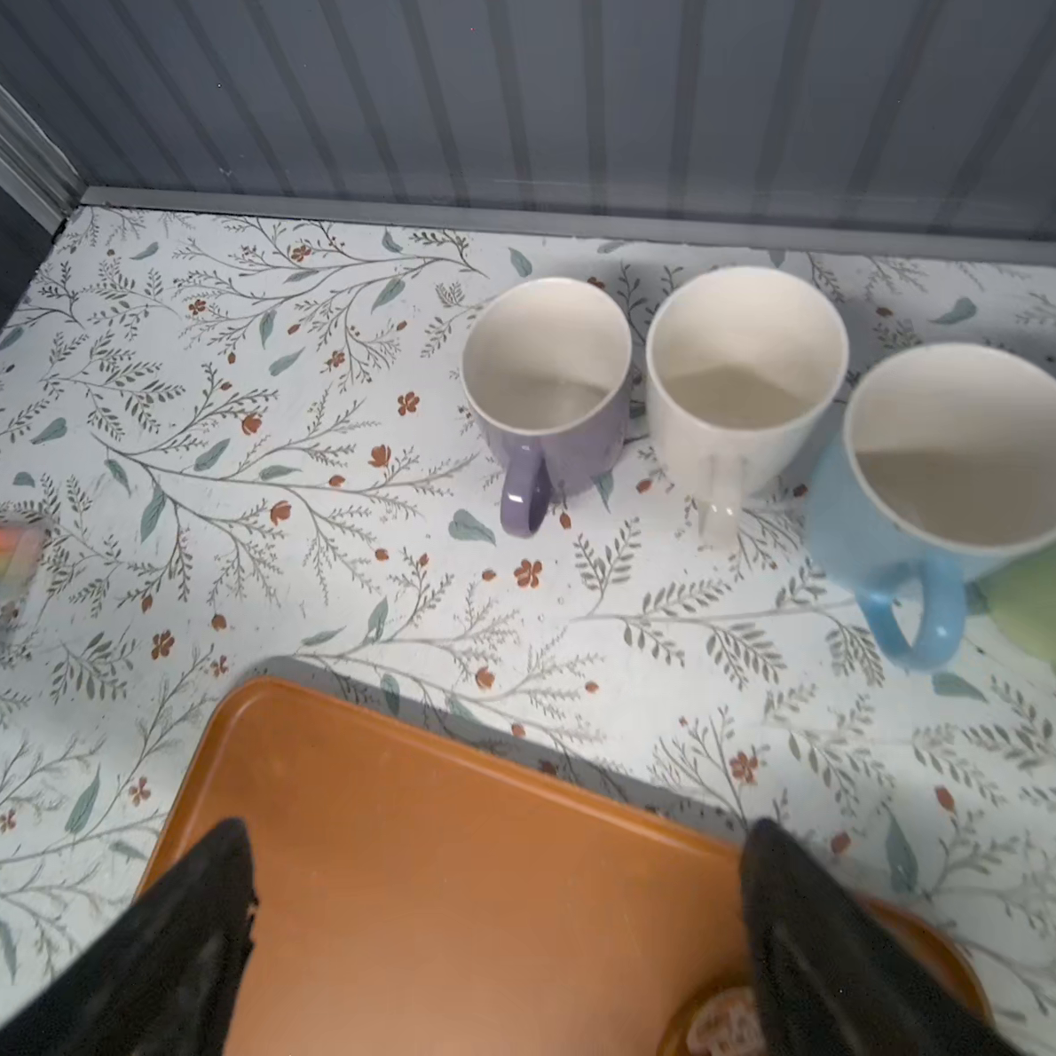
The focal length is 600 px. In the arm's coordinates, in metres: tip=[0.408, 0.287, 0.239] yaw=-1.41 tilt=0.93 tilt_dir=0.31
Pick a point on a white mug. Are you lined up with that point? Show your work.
White mug: at (744, 336)
Spot straight below the gripper: (583, 828)
Error right in the image ≈ 0.099 m
Error up in the image ≈ 0.204 m
Image right, in the arm's axes = (cos(yaw), sin(yaw)) = (cos(-1.41), sin(-1.41)) = (0.160, -0.987)
Image up, in the arm's axes = (-sin(yaw), cos(yaw)) = (0.987, 0.160)
Move = error right × image right + error up × image up = 0.099 × (0.160, -0.987) + 0.204 × (0.987, 0.160) = (0.217, -0.065) m
Goal = tip + move = (0.408, 0.287) + (0.217, -0.065) = (0.625, 0.222) m
Length of the move = √(0.217² + (-0.065)²) = 0.227 m
Lined up (within 0.02 m)? 0.227 ≥ 0.02, so no
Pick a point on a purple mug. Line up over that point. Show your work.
Purple mug: at (548, 340)
Spot straight below the gripper: (583, 828)
Error right in the image ≈ 0.001 m
Error up in the image ≈ 0.235 m
Image right, in the arm's axes = (cos(yaw), sin(yaw)) = (cos(-1.41), sin(-1.41)) = (0.160, -0.987)
Image up, in the arm's axes = (-sin(yaw), cos(yaw)) = (0.987, 0.160)
Move = error right × image right + error up × image up = 0.001 × (0.160, -0.987) + 0.235 × (0.987, 0.160) = (0.232, 0.037) m
Goal = tip + move = (0.408, 0.287) + (0.232, 0.037) = (0.640, 0.324) m
Length of the move = √(0.232² + 0.037²) = 0.235 m
Lined up already (within 0.02 m)? 0.235 ≥ 0.02, so no
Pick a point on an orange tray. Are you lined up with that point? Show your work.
Orange tray: at (484, 910)
Spot straight below the gripper: (583, 828)
Error right in the image ≈ -0.050 m
Error up in the image ≈ -0.032 m
Image right, in the arm's axes = (cos(yaw), sin(yaw)) = (cos(-1.41), sin(-1.41)) = (0.160, -0.987)
Image up, in the arm's axes = (-sin(yaw), cos(yaw)) = (0.987, 0.160)
Move = error right × image right + error up × image up = -0.050 × (0.160, -0.987) + (-0.032) × (0.987, 0.160) = (-0.040, 0.044) m
Goal = tip + move = (0.408, 0.287) + (-0.040, 0.044) = (0.368, 0.331) m
Length of the move = √((-0.040)² + 0.044²) = 0.059 m
Lined up (within 0.02 m)? 0.059 ≥ 0.02, so no
